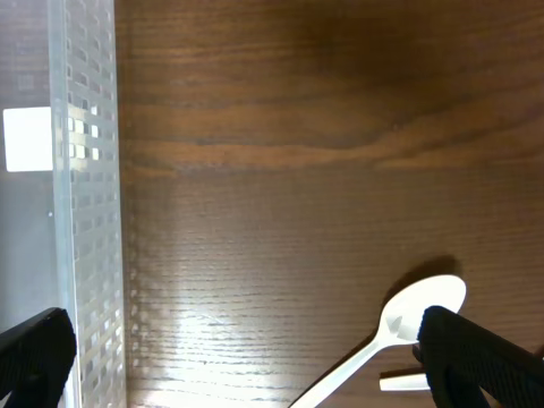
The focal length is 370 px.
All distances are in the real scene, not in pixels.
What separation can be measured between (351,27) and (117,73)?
0.166 metres

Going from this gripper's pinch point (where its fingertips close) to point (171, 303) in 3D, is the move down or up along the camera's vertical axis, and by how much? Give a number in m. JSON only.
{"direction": "down", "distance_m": 0.038}

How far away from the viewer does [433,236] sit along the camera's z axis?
0.864 ft

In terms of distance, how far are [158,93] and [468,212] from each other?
230mm

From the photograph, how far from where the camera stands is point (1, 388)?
6.4 centimetres

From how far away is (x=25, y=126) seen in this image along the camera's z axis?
25.2cm

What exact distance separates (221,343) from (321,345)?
7.2cm

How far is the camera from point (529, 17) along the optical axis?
10.01 inches

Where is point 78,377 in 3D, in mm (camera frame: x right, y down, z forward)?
(-99, 90, 180)

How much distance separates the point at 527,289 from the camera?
267 mm

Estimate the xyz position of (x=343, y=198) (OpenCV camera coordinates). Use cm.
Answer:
(4.9, -0.4, 26.1)

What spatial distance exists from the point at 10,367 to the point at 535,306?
1.011 ft

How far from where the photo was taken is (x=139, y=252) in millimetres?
262

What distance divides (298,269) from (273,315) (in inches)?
1.52

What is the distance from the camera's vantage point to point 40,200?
25.6cm

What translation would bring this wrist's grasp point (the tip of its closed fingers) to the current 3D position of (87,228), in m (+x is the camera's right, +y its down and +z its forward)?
(-0.096, -0.021, 0.105)

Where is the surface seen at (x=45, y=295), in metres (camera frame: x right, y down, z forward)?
(-0.170, 0.069, 0.262)

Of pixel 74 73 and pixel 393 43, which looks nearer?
pixel 74 73

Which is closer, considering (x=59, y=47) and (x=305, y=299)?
(x=59, y=47)

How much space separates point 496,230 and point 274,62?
190 millimetres

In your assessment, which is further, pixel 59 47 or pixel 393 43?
pixel 393 43

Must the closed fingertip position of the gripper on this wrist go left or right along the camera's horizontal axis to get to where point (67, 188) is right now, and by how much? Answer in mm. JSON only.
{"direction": "left", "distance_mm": 90}

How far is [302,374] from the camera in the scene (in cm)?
26.9

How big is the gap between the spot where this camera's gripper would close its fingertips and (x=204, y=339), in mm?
189

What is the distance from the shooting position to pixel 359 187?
26.1cm
